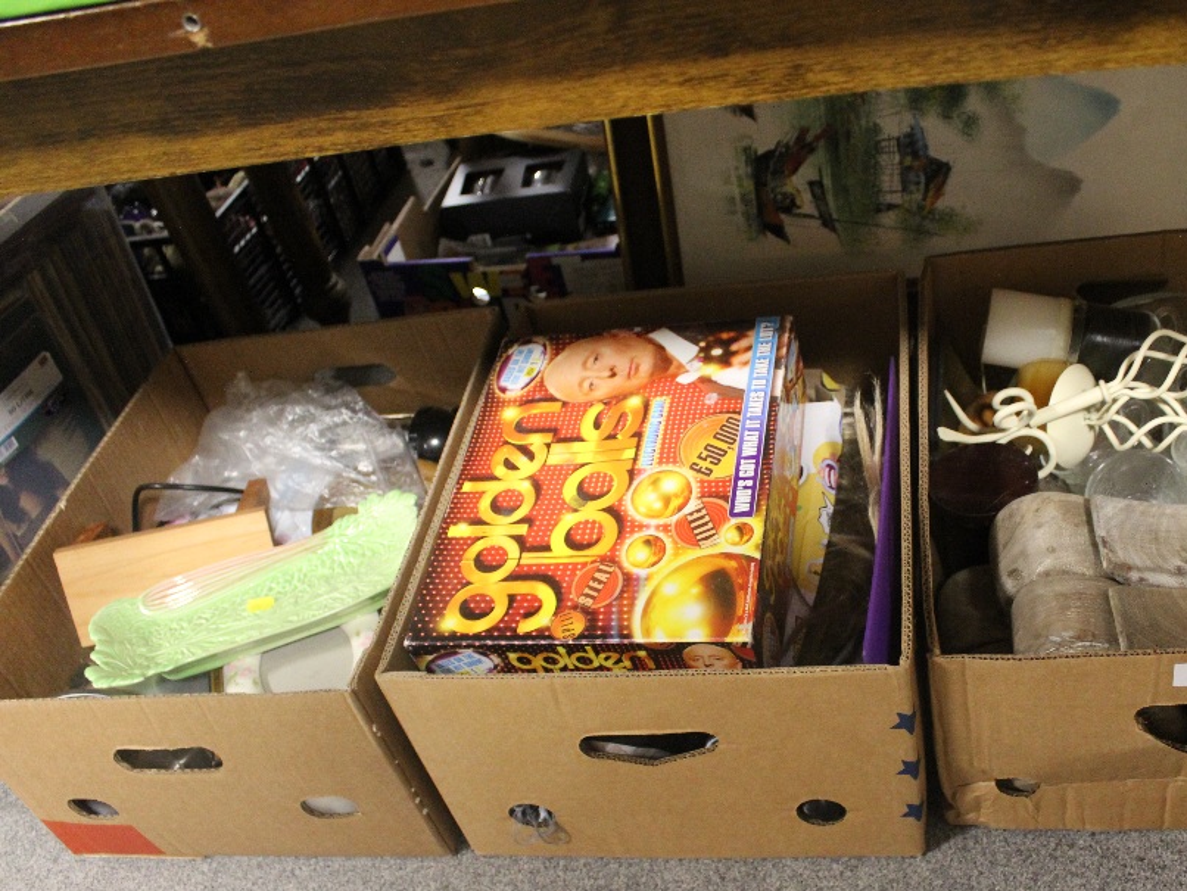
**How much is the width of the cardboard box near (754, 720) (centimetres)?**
Approx. 40.6 centimetres.

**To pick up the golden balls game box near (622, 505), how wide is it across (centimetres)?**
Approx. 29.4 centimetres.

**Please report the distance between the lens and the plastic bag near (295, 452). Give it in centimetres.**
Approx. 150.3 centimetres.

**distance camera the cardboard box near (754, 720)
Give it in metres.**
Approx. 1.158 metres.

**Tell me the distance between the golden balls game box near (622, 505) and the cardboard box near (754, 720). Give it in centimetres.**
Approx. 20.0 centimetres.

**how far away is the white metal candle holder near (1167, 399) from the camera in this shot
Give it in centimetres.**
Approx. 130.3 centimetres.

